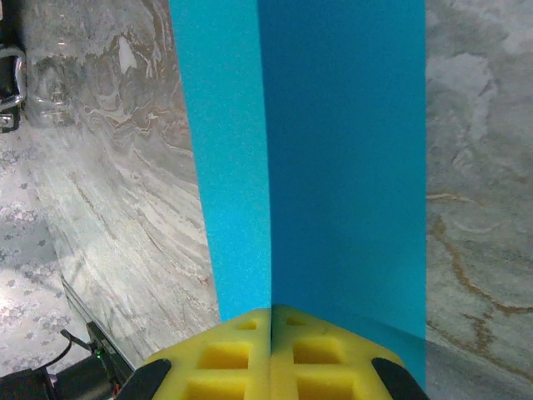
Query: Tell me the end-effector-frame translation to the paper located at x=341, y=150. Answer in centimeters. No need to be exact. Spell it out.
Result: Right two centimetres, up five centimetres, forward one centimetre
